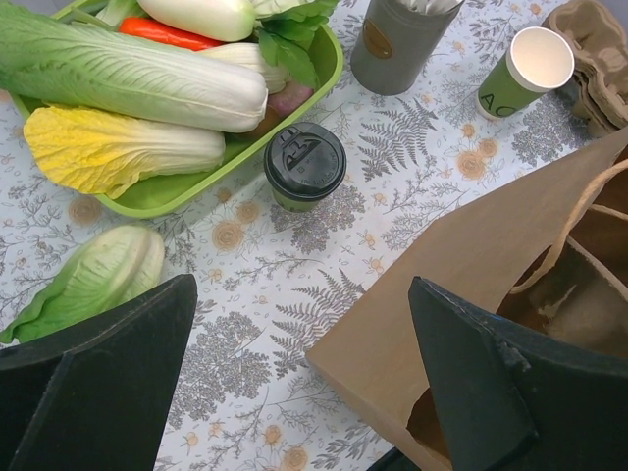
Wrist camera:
Question: From the camera's view, is the claim 'the takeout coffee is not left of the loose leafy cabbage' mistaken?
Answer: No

Question: Is a rightward sweep from the image centre the one that risks meeting the loose leafy cabbage?
Answer: No

Question: To bring the lidless green cup to the middle of the view, should the image content be dragged right or left?
Answer: Left

Question: To centre the lidless green cup in the frame, would a left or right pan of the camera help?
Answer: Right

